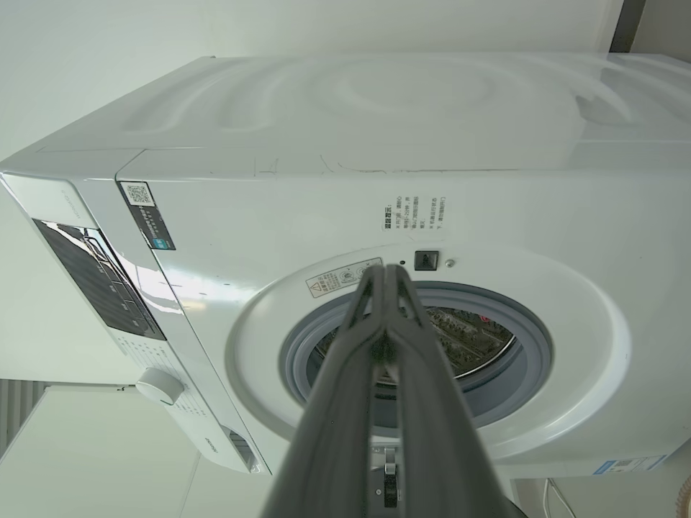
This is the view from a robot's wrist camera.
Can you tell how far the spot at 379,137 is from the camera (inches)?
Around 12.0 inches.
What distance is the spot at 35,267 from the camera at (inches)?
Maybe 44.8 inches.
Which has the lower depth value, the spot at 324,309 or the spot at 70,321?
The spot at 324,309, I think.
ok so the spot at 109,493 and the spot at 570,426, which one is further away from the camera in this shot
The spot at 109,493 is deeper.
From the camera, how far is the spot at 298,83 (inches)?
About 18.6 inches.
